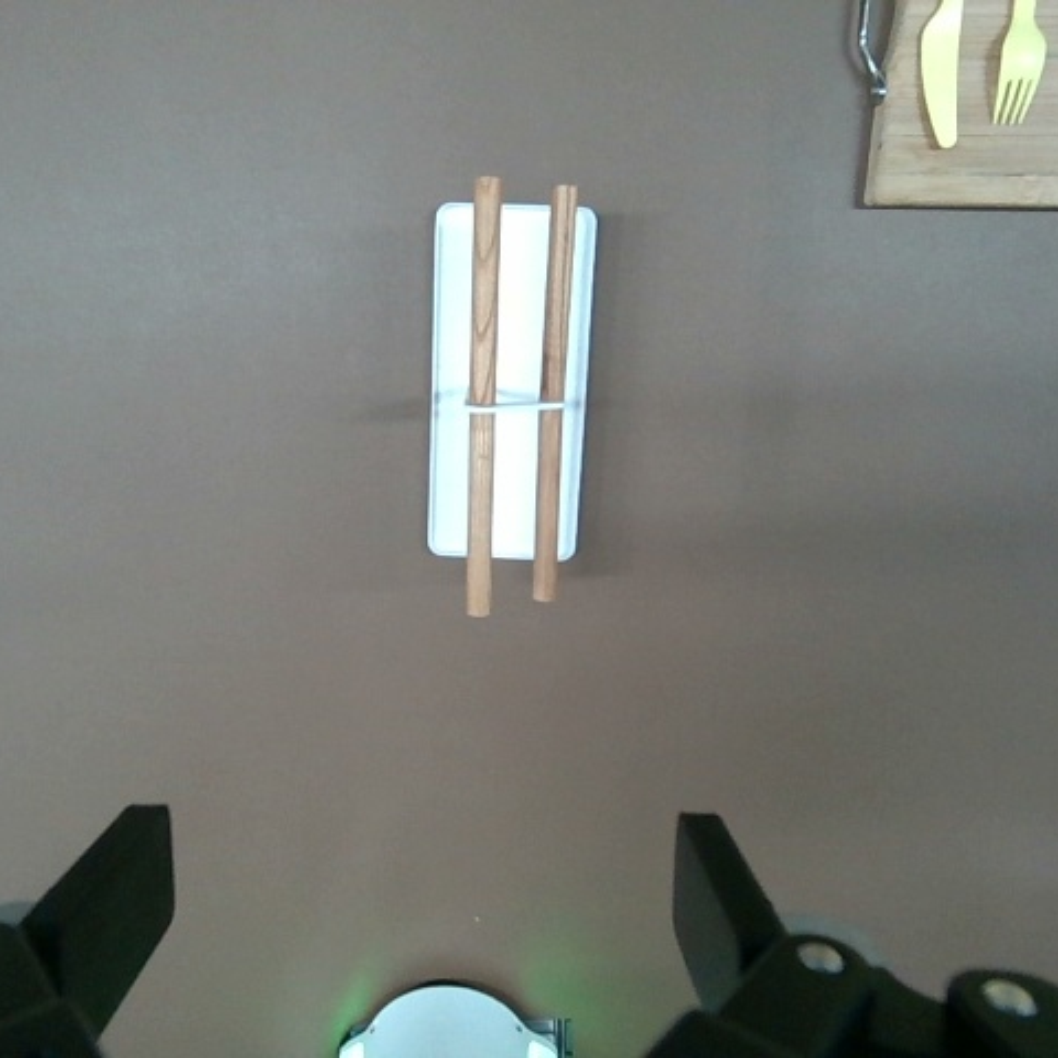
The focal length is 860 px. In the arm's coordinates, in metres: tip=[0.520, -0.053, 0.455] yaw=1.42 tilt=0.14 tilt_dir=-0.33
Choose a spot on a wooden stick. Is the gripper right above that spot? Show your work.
Wooden stick: pixel (567, 197)
Going straight down, the gripper lands at: (474, 520)
Gap right in the image: about 0.054 m
Gap up in the image: about 0.174 m
Image right, in the arm's axes = (cos(yaw), sin(yaw)) = (cos(1.42), sin(1.42)) = (0.150, 0.989)
Image up, in the arm's axes = (-sin(yaw), cos(yaw)) = (-0.989, 0.150)
Move = gap right * image right + gap up * image up = 0.054 * (0.150, 0.989) + 0.174 * (-0.989, 0.150) = (-0.164, 0.080) m
New position = tip + move = (0.520, -0.053) + (-0.164, 0.080) = (0.356, 0.027) m
Distance to move = sqrt((-0.164)^2 + 0.080^2) = 0.182 m
Lined up (within 0.02 m)? 0.182 >= 0.02, so no
